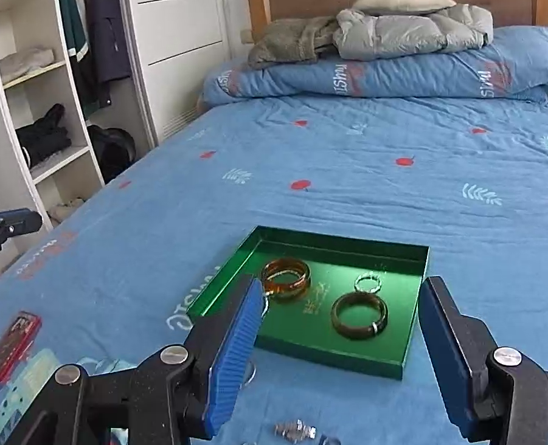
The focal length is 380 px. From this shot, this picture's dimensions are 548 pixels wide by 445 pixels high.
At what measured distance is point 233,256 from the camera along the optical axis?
607 mm

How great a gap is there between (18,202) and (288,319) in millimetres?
1224

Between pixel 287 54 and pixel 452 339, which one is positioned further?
pixel 287 54

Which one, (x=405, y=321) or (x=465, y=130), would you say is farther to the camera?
(x=465, y=130)

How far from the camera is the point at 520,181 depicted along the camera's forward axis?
2.231 ft

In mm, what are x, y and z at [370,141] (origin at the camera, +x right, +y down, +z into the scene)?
(259, -219, 971)

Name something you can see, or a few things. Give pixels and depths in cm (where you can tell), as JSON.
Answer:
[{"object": "red card", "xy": [12, 345]}, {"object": "tray", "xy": [332, 355], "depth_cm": 41.4}, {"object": "open wardrobe", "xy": [27, 45]}]

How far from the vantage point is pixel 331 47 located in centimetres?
135.3

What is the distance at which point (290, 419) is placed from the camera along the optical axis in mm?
383

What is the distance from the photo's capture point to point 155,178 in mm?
1021

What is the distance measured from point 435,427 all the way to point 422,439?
2.1 centimetres

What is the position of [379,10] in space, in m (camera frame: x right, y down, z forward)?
(0.397, -0.842, 1.275)

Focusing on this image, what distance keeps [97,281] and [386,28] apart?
123.8cm

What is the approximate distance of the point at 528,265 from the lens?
1.572 ft

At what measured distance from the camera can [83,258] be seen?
29.33 inches

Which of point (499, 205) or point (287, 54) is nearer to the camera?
point (499, 205)

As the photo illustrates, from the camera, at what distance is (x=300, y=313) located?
20.18 inches

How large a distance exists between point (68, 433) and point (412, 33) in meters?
1.41
